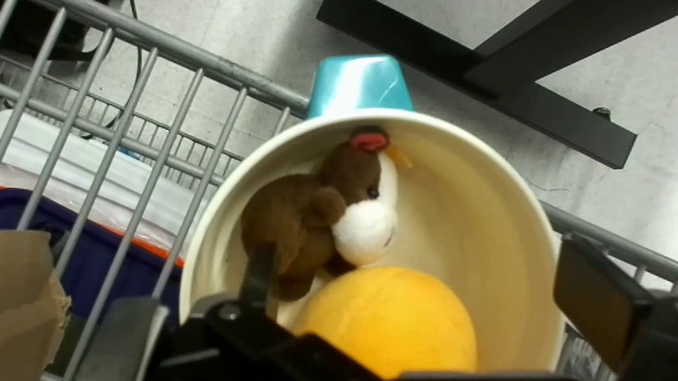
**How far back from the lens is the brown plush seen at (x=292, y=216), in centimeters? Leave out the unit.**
17.6

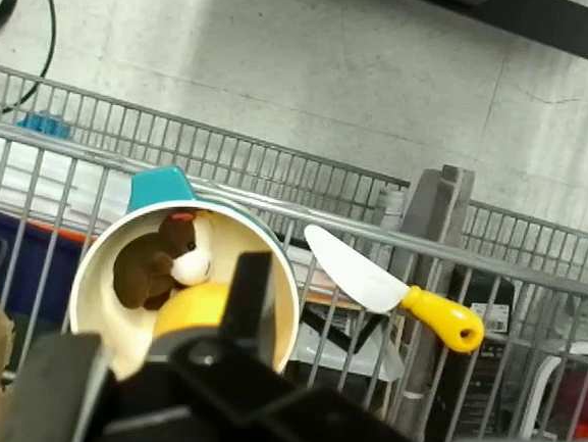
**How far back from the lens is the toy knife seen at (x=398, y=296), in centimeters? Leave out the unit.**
47.1

